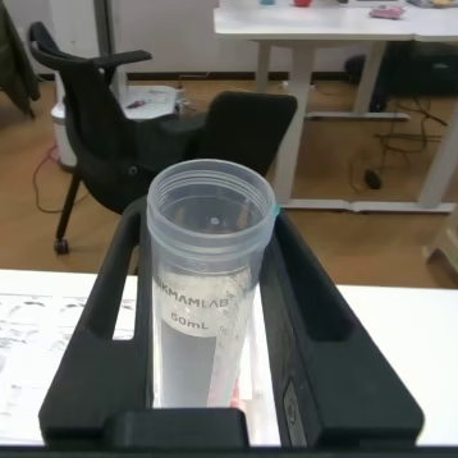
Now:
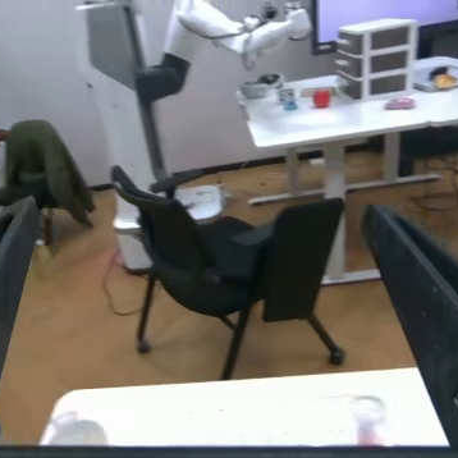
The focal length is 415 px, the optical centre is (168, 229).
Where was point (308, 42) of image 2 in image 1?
out of view
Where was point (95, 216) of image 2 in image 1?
[38, 106]
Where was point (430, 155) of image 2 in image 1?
[405, 95]
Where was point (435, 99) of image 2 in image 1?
[427, 14]
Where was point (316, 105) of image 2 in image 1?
[296, 4]
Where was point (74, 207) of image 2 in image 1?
[14, 91]
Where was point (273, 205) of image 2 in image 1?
hidden
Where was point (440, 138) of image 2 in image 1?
[419, 78]
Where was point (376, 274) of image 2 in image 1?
[322, 204]
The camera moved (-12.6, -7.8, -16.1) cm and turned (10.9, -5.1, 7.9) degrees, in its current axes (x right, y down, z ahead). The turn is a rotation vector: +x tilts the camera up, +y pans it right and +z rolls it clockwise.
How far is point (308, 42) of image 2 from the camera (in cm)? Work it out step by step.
Same point in image 1: out of view, so can't triangulate
Estimated depth ≈ 283.6 cm
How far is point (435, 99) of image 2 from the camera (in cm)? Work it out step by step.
Same point in image 1: (427, 14)
Lens distortion: small
Corrected for the turn = (427, 14) rotated by (-10.9, 5.1, -7.9) degrees = (430, 63)
Parallax in y = 63 - 99 = -36 px
Pixels from centre = 63 - 229 = -166 px
Depth = (focal length * move down - pixels from centre * move ahead) / parallax = (415 * (-7.8) - (-166) * (-16.1)) / (-36) = (-3237 - 2672.6) / (-36) = -5909.6 / (-36) = 164.2 cm
